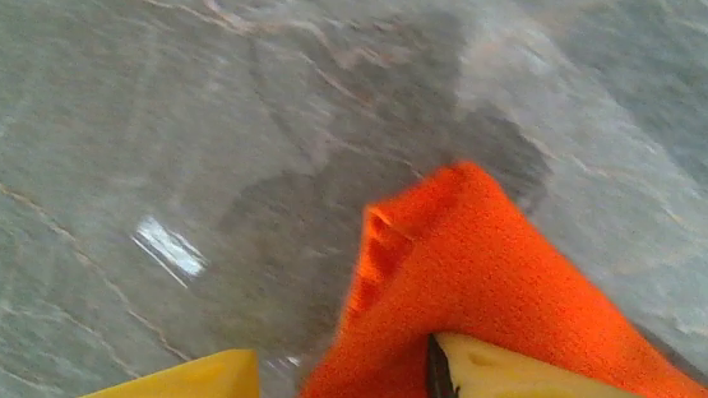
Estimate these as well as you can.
Question: how far is the orange cloth at pixel (456, 262) in front of gripper along the direction its pointing
Answer: 5 mm

Question: As viewed from the wrist camera, by how much is the orange cloth at pixel (456, 262) above or below the gripper's line?
Answer: up by 19 mm

Question: State whether the orange cloth at pixel (456, 262) appears left or right of the gripper.
A. left
B. right
Answer: B.

